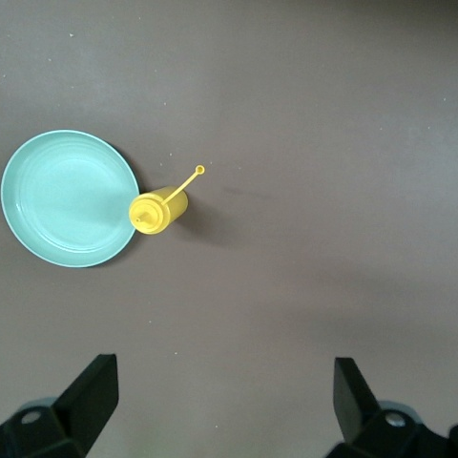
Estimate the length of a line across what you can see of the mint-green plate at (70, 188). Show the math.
Physical size ≈ 19.6 cm
Edges: (61, 265), (75, 131)
Apparent size = √((75 − 61)² + (265 − 131)²) = 135 px
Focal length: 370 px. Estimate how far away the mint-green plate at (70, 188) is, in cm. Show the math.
Depth = focal length × physical size / apparent size = 370 × 19.6 / 135 = 53.7 cm
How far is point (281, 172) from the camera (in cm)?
55.1
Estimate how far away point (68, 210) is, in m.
0.549
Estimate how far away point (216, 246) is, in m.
0.570
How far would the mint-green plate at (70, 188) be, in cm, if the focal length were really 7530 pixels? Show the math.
Depth = focal length × physical size / apparent size = 7530 × 19.6 / 135 = 1093.2 cm
